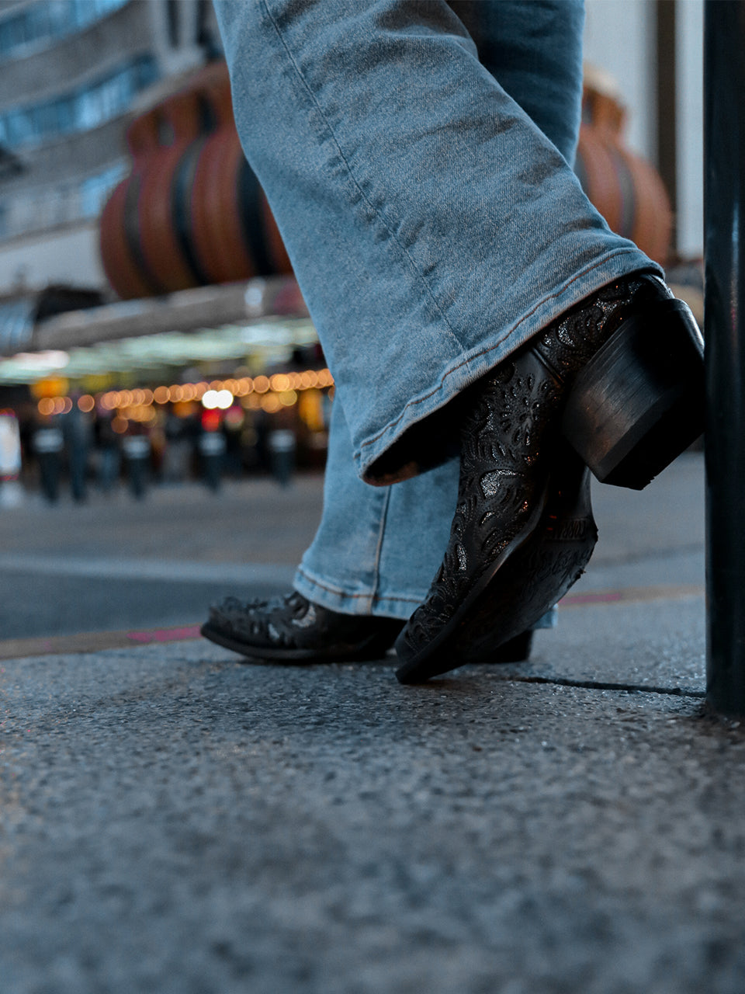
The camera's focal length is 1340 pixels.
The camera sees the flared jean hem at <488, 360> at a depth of 78.8 centimetres.
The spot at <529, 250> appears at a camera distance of 78.7 centimetres.
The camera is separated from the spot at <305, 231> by 81.0 centimetres.
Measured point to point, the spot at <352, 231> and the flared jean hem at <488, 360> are 11.3 centimetres apart.
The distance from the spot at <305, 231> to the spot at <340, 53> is 10.7 centimetres.
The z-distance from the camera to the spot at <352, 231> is 80.3 centimetres.
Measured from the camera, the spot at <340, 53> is 80.0 centimetres away.
